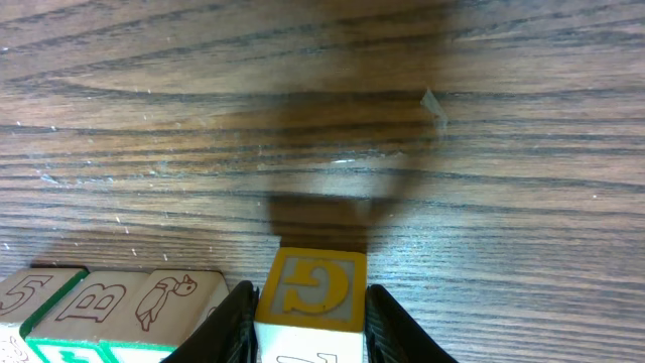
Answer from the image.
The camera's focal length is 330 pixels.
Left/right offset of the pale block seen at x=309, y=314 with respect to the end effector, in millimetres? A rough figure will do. left: 2 mm
